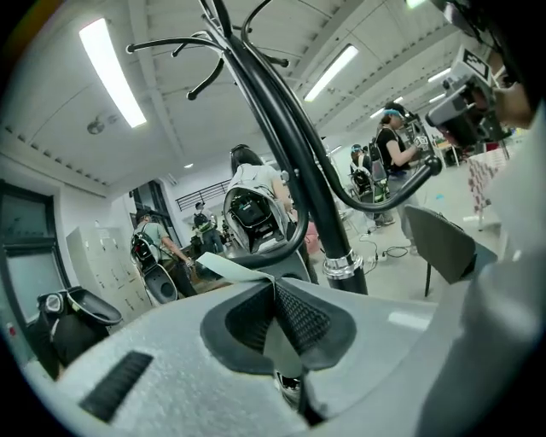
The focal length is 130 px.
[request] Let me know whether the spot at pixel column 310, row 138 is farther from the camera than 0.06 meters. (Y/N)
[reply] Y
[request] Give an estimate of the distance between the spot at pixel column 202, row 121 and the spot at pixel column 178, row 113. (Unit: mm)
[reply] 484 millimeters
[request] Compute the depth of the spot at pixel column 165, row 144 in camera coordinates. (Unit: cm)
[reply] 180.1 centimeters
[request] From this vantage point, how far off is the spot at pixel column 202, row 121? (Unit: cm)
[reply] 180.8 centimeters
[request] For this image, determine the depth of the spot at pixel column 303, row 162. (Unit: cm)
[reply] 13.7 centimeters
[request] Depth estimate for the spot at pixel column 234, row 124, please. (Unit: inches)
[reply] 89.9 inches
